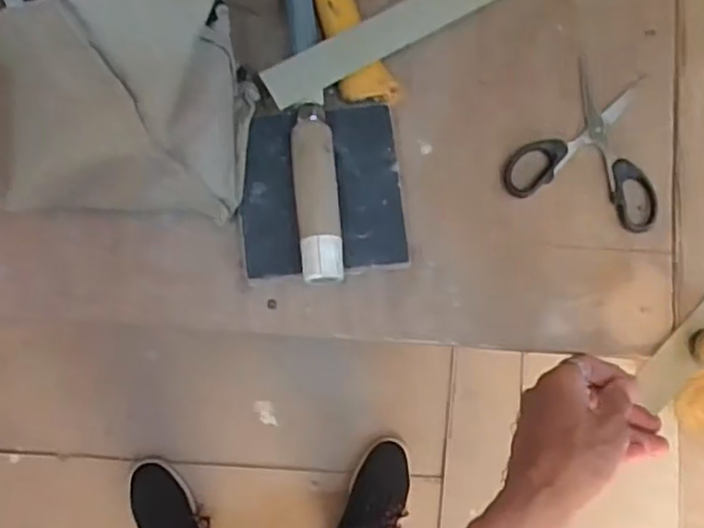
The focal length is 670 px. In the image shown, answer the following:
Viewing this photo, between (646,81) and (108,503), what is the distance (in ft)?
4.111

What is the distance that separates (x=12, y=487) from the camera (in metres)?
1.363

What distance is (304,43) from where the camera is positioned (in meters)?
0.471

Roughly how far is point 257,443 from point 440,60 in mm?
986

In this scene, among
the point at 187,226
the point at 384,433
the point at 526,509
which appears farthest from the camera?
the point at 384,433

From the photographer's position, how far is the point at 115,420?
1328 mm

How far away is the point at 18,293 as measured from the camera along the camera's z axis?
0.487 metres

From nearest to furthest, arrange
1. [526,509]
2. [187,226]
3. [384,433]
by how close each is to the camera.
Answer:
[526,509]
[187,226]
[384,433]

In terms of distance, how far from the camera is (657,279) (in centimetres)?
48.3

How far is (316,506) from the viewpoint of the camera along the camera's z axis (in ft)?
4.215

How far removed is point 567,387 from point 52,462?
4.065ft

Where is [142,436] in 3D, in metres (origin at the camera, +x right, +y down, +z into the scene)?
(-0.421, 0.347, 1.344)

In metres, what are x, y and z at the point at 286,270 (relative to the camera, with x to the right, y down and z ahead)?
(-0.045, 0.005, 0.466)

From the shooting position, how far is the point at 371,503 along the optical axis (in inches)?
48.69

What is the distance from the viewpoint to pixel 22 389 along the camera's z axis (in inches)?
51.22

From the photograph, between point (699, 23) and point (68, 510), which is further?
point (68, 510)

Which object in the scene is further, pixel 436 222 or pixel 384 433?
pixel 384 433

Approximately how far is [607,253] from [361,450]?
88.0 centimetres

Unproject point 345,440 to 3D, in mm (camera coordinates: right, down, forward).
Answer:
(-11, 337, 1270)

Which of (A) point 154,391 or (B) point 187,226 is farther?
(A) point 154,391

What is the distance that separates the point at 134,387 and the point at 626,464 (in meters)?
0.958

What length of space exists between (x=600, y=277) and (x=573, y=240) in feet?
0.108

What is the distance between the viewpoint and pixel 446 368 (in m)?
1.297
